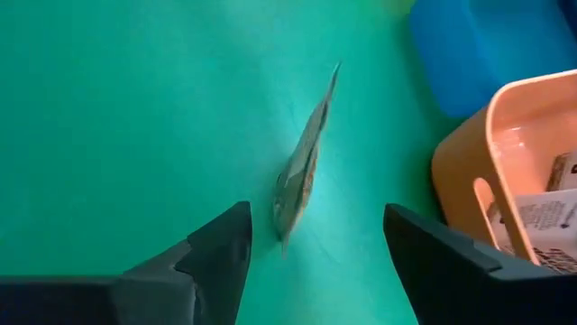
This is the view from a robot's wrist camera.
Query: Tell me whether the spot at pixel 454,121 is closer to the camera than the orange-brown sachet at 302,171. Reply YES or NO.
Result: NO
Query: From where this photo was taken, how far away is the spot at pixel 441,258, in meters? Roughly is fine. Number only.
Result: 0.07
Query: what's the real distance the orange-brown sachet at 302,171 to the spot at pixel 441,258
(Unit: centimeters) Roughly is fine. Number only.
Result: 7
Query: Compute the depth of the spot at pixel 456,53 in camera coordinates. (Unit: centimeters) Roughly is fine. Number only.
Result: 21
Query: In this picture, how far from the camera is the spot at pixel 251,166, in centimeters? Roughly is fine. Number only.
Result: 22
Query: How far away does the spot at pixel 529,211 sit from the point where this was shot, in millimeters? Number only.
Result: 194
